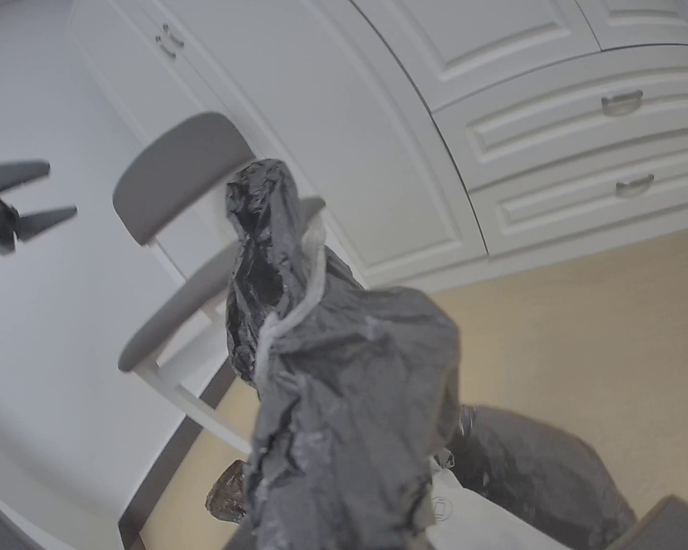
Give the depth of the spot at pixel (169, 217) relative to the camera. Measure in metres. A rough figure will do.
Maybe 0.55 metres.

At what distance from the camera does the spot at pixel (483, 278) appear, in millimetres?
Somewhere near 657 millimetres.

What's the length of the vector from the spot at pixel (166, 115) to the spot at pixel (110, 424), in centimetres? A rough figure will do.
approx 106 centimetres

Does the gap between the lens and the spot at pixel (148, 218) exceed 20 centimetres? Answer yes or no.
Yes

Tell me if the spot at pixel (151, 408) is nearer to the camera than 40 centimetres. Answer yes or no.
No

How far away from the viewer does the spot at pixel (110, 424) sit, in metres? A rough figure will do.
Close to 0.54 metres.

